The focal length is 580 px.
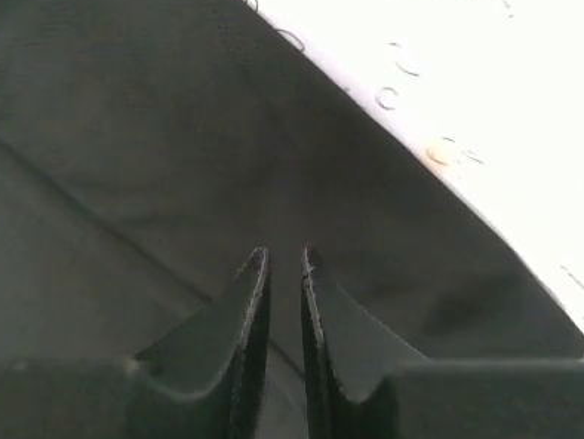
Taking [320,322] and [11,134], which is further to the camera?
[11,134]

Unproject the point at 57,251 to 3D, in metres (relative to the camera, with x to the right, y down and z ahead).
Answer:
(-0.077, 0.010, 0.192)

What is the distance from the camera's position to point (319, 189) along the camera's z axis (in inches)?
6.63

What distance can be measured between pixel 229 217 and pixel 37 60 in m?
0.071

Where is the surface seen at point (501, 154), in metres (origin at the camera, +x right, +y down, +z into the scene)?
(0.058, -0.018, 0.161)

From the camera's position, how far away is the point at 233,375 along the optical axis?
77 millimetres

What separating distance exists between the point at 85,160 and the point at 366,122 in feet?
0.279

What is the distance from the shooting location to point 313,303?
0.108m

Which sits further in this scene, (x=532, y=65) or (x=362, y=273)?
(x=362, y=273)

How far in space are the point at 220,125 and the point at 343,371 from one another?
0.104 m

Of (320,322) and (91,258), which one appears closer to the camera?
(320,322)

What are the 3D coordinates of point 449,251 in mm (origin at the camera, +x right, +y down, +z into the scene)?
(46, 9, 172)

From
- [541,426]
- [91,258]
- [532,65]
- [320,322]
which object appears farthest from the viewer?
[91,258]

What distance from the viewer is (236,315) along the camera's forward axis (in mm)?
100

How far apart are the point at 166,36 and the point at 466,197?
9.5 cm

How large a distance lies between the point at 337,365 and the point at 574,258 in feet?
0.409

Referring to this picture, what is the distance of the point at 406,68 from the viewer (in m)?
0.152

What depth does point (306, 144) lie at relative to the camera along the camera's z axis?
0.162m

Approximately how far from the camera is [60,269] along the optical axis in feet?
0.641

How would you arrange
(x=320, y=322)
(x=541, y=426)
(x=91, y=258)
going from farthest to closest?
(x=91, y=258), (x=320, y=322), (x=541, y=426)

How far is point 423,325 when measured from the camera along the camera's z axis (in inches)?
7.35

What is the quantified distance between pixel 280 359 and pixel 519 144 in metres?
0.105

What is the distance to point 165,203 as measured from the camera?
0.179 m
